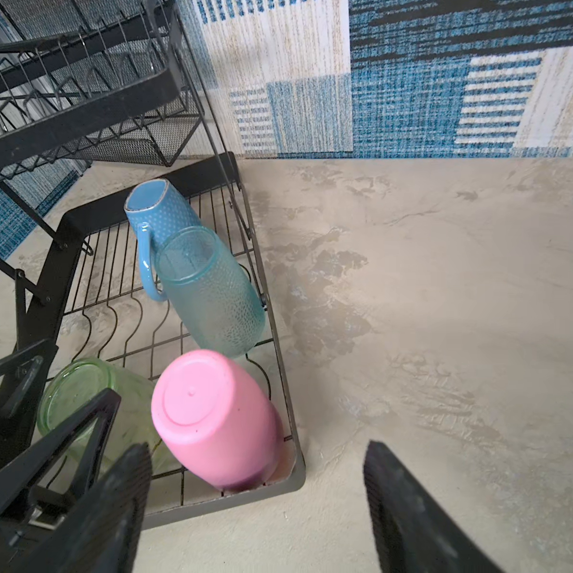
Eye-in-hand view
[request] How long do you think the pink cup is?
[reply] I'd say 11.5 cm.
